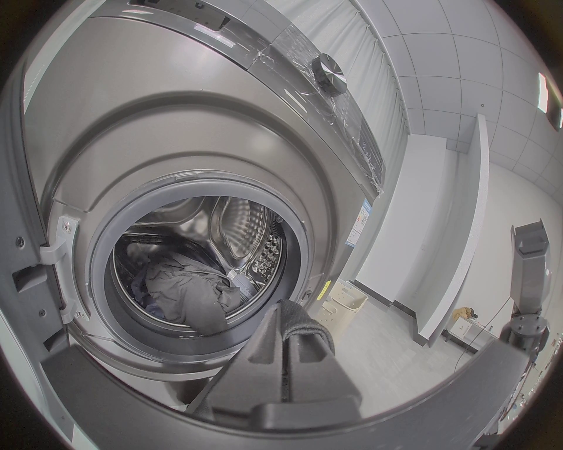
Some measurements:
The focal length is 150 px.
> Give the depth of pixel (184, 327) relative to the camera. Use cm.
About 23.4 centimetres.
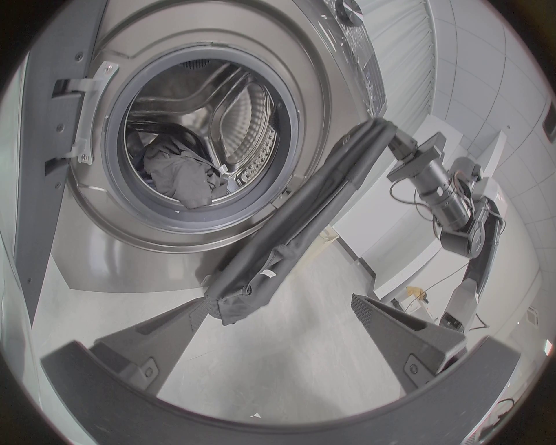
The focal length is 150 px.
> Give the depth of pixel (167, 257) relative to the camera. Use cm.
About 29.4 centimetres.
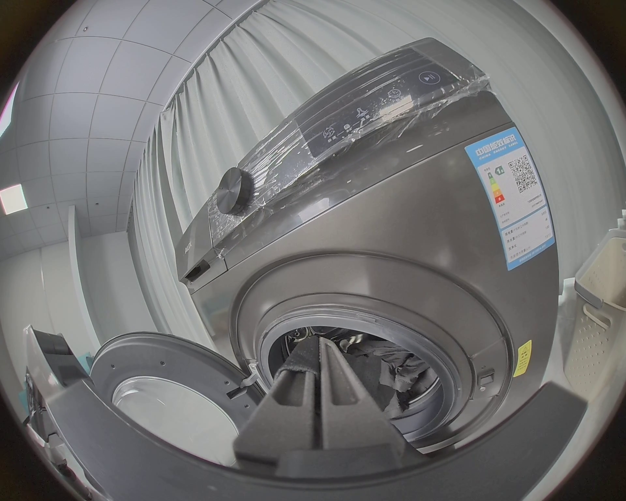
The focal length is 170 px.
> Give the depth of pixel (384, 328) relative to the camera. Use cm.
About 15.7 centimetres.
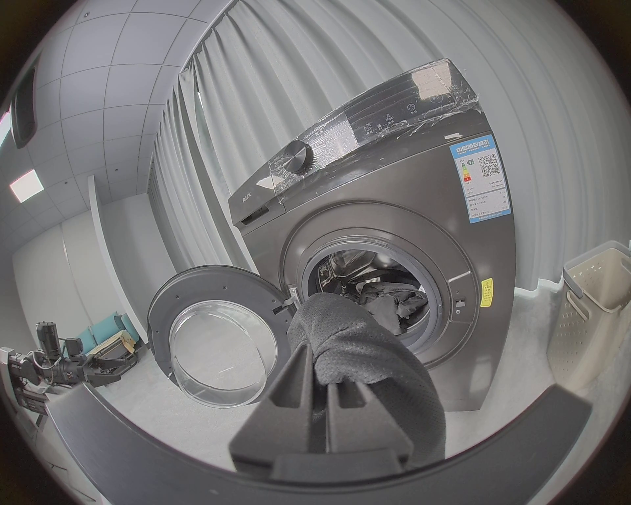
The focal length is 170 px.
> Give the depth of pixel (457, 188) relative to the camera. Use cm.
About 18.2 centimetres.
